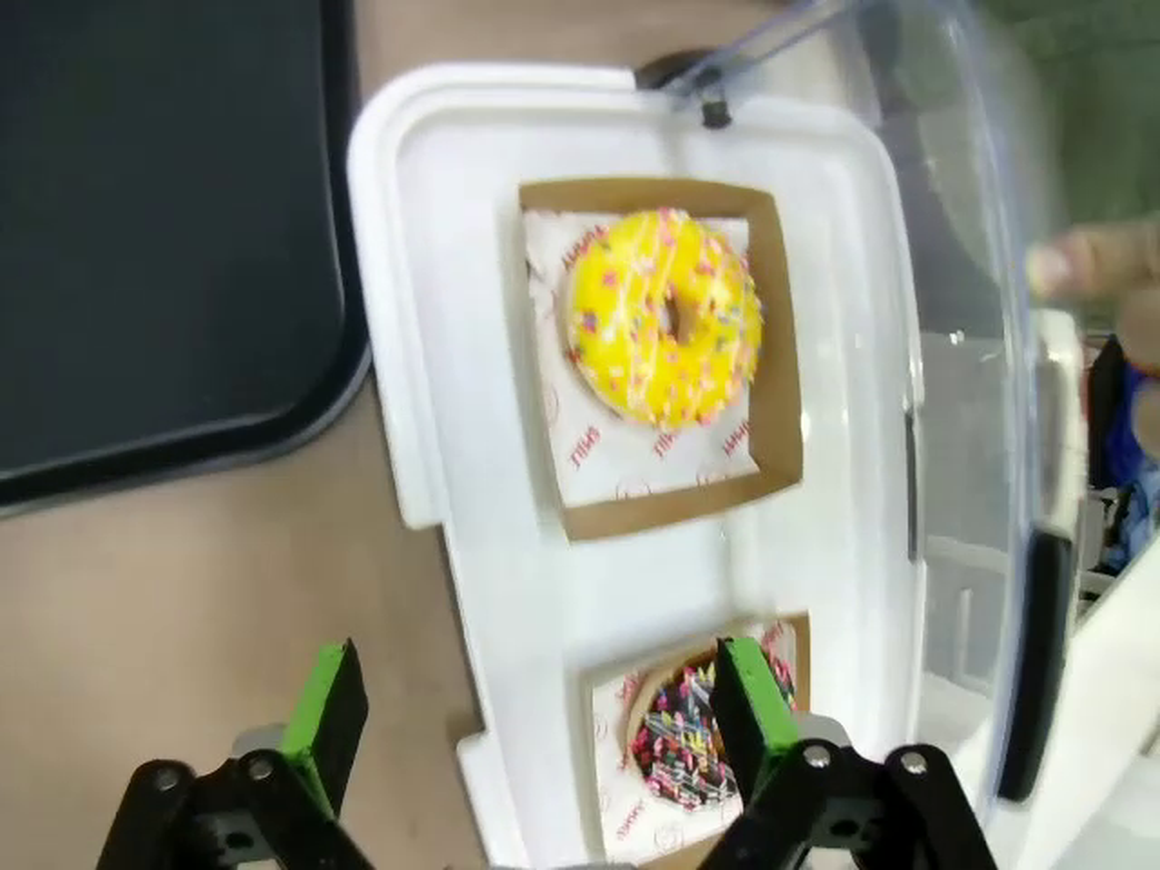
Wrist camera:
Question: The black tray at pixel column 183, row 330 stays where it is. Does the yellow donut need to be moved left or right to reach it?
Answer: Left

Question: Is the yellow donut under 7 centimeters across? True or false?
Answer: False

